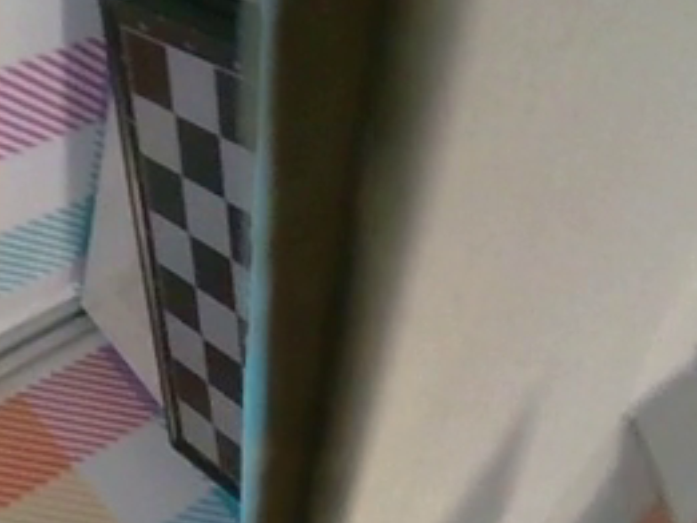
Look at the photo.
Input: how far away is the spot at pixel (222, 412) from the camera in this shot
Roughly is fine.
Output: Estimated at 70 cm.
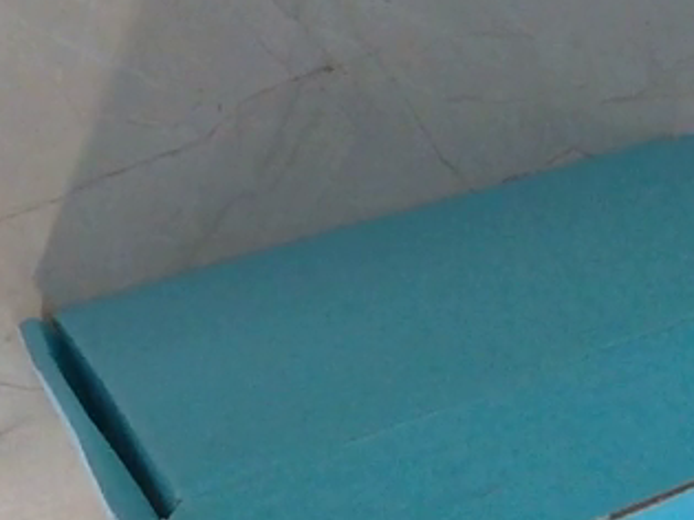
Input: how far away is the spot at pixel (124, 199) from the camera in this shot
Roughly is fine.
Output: Estimated at 21 cm.
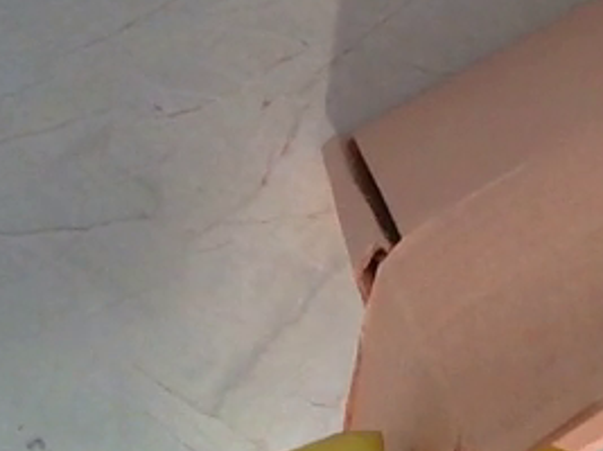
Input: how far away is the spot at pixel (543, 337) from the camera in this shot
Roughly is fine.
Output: Estimated at 8 cm.
